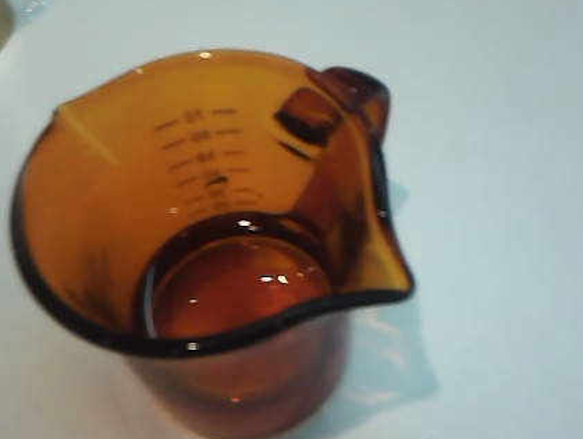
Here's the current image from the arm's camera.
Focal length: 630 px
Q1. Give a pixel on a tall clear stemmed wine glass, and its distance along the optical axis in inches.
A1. I can't find the tall clear stemmed wine glass in this picture.

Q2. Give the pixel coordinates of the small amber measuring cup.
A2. [214, 248]

